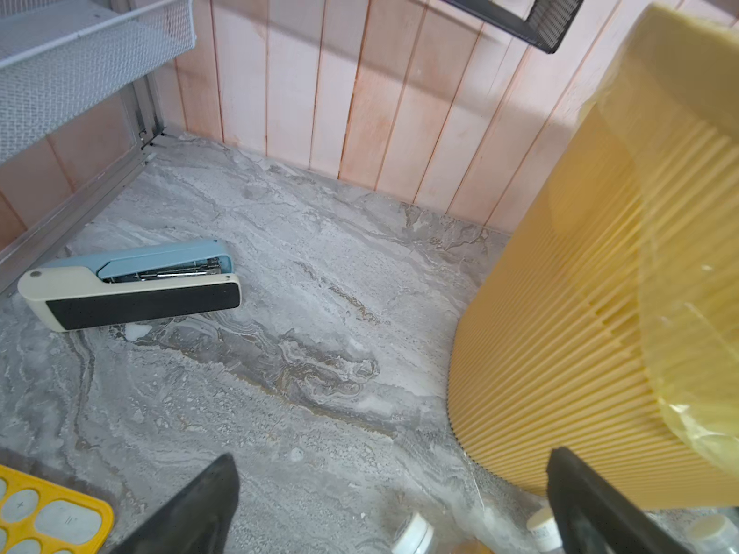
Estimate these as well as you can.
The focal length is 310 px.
**Is a leftward sweep from the image centre the one that risks meeting the stapler at [173, 279]?**
yes

**If someone looks at this photo as it is, which side, left or right, should they search for the stapler at [173, 279]?**
left

